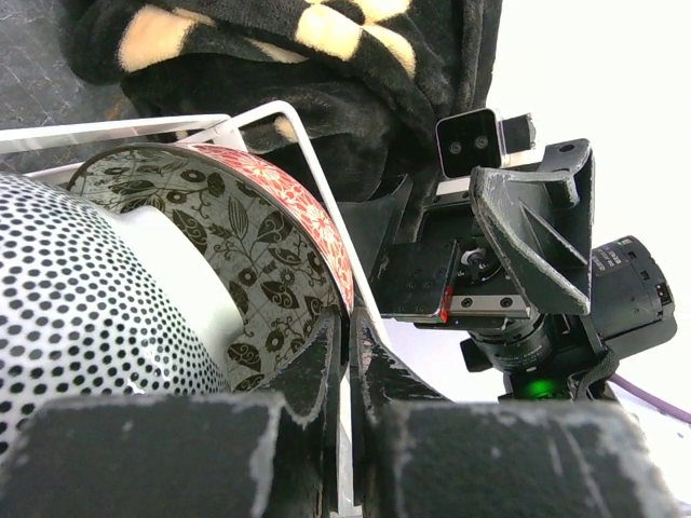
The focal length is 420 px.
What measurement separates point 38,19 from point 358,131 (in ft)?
0.650

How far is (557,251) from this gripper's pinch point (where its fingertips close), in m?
0.099

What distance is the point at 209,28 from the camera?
0.239 meters

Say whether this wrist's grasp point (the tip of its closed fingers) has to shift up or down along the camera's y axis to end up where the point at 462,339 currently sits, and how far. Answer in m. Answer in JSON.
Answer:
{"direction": "down", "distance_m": 0.105}

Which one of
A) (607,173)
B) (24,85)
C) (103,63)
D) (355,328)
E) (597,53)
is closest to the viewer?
(355,328)

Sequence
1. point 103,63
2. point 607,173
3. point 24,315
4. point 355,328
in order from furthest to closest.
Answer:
1. point 607,173
2. point 103,63
3. point 355,328
4. point 24,315

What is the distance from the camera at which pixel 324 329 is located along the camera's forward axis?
0.115 meters

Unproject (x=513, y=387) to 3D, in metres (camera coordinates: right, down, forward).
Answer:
(0.113, 0.091, 0.294)

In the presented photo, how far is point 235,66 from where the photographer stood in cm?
25.7

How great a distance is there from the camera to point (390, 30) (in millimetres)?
272

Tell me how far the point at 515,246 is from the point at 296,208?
8.2 centimetres

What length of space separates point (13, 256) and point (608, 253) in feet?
0.974

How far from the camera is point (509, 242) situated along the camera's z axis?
15.2 cm

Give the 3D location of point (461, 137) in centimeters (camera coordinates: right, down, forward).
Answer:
(7.3, -8.1, 28.2)

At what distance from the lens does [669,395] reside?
0.529 meters

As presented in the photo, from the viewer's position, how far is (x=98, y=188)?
139mm

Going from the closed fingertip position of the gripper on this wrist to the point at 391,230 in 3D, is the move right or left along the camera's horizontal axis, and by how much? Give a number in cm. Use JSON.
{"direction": "right", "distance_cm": 2.6}

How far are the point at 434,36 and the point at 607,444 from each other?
1.039ft

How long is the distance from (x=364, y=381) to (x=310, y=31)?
0.223 m

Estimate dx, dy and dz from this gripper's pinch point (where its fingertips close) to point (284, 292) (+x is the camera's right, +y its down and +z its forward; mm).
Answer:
(-24, -6, 15)

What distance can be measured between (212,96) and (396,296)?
17.0 centimetres

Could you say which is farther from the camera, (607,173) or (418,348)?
(418,348)

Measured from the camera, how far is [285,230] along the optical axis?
0.153 metres

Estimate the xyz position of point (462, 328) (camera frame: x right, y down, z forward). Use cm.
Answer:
(5.8, 3.7, 22.1)

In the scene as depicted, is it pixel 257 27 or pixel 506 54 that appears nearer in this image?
pixel 257 27

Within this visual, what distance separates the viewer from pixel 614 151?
0.495 metres
